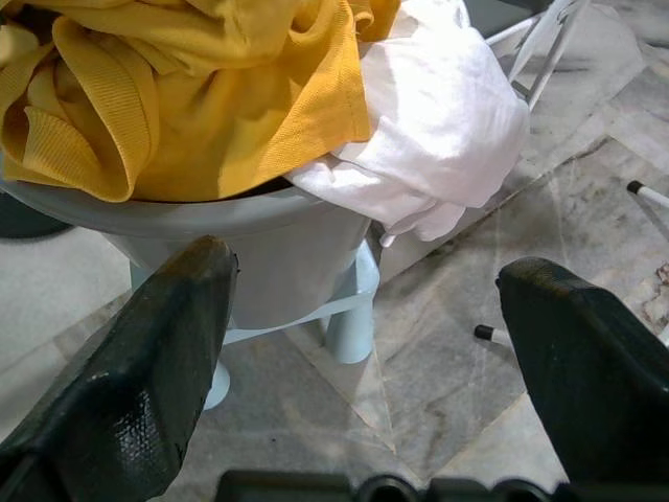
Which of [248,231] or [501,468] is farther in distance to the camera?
[501,468]

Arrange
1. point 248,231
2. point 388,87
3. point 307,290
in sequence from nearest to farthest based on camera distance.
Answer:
point 248,231, point 388,87, point 307,290

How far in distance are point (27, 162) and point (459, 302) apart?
2.535 feet

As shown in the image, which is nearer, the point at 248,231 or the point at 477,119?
the point at 248,231

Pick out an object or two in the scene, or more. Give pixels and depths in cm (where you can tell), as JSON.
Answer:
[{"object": "yellow shirt", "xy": [188, 93], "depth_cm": 19.8}, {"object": "white cloth", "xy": [440, 124], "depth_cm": 22.6}, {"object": "basin", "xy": [261, 261]}]

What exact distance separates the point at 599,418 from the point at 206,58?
18.1 cm

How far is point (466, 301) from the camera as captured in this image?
84.4 centimetres

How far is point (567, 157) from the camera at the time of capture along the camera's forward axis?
3.358ft

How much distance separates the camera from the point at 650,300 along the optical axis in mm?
866

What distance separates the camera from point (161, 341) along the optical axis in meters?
0.064

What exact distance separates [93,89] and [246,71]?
2.66 inches

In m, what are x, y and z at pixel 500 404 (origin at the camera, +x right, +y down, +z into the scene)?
(0.298, 0.277, 0.758)

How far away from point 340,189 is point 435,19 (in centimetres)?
14.6

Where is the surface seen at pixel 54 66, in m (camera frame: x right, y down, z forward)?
(-0.123, -0.081, 0.186)

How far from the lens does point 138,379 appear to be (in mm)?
59

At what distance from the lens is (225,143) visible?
8.24 inches

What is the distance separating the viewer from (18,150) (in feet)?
0.625

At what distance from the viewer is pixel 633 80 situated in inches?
45.92
